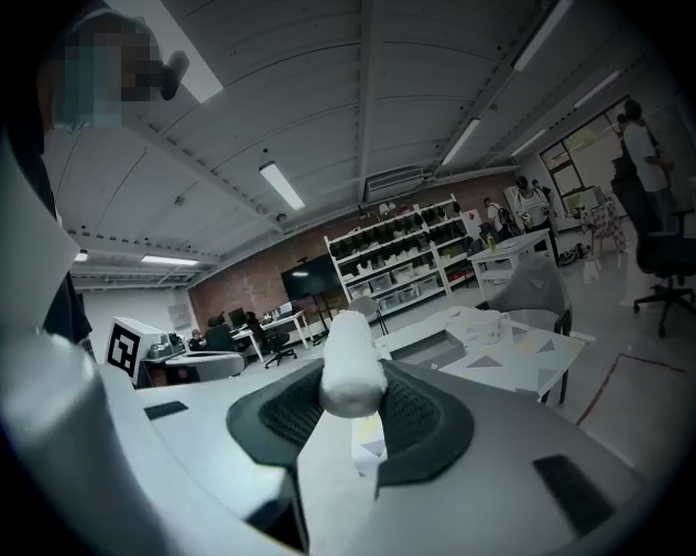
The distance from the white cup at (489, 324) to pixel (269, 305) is 14 ft.
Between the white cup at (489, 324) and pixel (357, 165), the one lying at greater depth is pixel (357, 165).
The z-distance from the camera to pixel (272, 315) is 12 ft.
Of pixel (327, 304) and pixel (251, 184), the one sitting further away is pixel (327, 304).
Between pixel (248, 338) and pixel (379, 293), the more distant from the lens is pixel (248, 338).
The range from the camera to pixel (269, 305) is 13 ft.
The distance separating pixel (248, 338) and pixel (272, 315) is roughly 3 ft.
